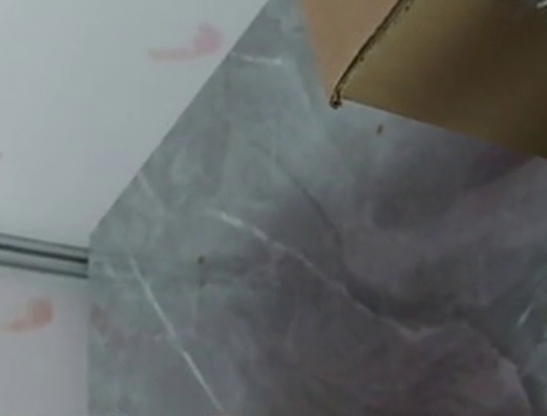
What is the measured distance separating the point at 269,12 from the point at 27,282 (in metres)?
0.497

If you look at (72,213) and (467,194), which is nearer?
(467,194)

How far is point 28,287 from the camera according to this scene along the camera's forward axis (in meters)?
0.825

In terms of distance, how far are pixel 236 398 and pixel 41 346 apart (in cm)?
42.0

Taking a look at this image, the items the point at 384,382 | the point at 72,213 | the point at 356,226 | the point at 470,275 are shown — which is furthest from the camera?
the point at 72,213

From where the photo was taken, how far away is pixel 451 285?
31.9 cm

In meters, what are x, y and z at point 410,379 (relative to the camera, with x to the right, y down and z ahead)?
(0.069, 0.085, 0.330)

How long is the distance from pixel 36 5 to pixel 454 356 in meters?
0.396

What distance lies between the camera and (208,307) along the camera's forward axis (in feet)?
1.735

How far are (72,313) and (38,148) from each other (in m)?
0.263

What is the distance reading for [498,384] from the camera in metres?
0.281

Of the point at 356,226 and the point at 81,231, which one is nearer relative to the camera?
the point at 356,226

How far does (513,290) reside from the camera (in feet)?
0.935

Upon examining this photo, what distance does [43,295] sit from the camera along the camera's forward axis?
832 millimetres

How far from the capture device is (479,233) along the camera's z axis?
30.8 centimetres

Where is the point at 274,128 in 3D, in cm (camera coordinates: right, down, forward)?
(0.1, -5.6, 48.7)

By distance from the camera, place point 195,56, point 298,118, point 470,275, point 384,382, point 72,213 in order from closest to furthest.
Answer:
1. point 470,275
2. point 384,382
3. point 298,118
4. point 195,56
5. point 72,213

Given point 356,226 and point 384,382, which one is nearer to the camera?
point 384,382

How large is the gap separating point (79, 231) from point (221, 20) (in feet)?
1.286

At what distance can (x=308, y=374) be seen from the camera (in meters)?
0.405

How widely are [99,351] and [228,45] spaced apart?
0.373 meters

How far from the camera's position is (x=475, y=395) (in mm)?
292

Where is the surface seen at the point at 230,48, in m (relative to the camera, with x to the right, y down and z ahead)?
(-0.035, -0.132, 0.565)
